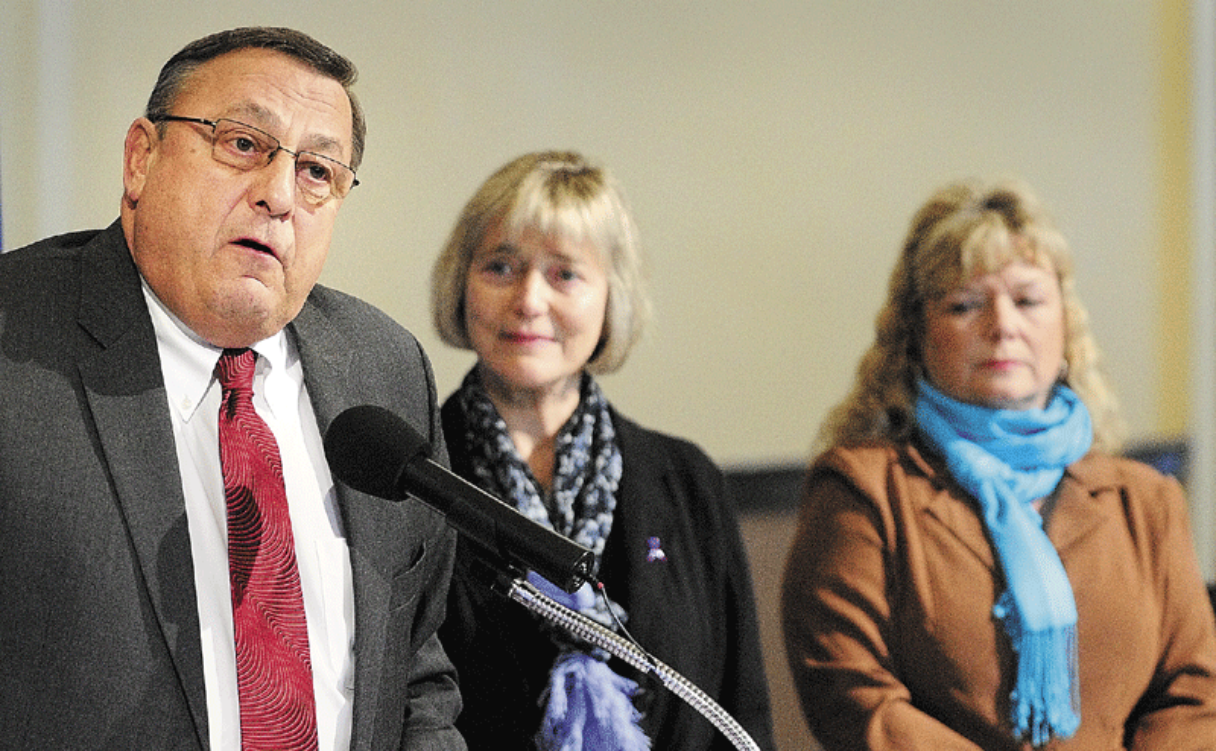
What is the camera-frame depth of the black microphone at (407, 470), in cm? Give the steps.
Opposite edges: (325, 431), (595, 565)
True size across the line of sight ≈ 24.5 cm
Size in the image = √((595 − 325)² + (565 − 431)²) = 301 px
Focal length ≈ 3620 px
Depth = focal length × true size / size in the image = 3620 × 24.5 / 301 = 294.7 cm
